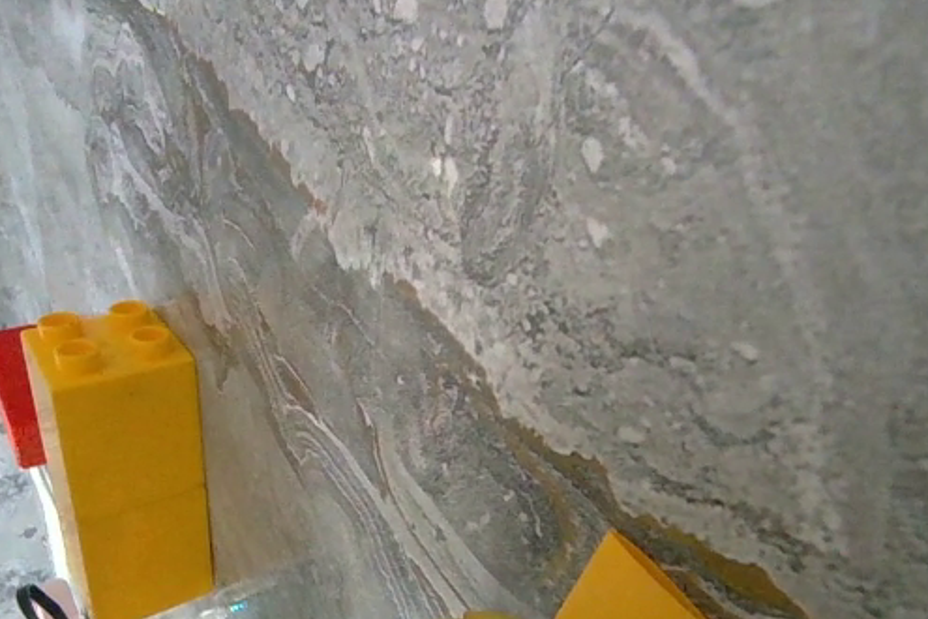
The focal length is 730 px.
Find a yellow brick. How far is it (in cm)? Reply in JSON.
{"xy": [113, 383], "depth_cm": 16.3}
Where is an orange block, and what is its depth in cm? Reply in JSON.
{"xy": [627, 610], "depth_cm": 7.3}
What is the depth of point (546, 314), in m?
0.075
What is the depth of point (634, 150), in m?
0.061
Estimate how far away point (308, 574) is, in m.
0.147
